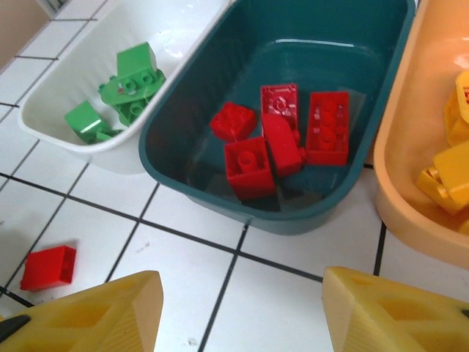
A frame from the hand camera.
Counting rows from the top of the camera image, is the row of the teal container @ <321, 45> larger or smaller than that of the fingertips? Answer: smaller
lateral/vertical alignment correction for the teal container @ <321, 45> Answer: 9.2 cm right; 6.2 cm up
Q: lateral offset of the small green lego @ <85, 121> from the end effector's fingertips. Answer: 16.5 cm left
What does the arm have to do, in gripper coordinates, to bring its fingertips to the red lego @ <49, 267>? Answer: 16.2 cm left; 10.6 cm down; 11.9 cm forward
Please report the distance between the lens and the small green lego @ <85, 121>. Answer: about 31.4 cm
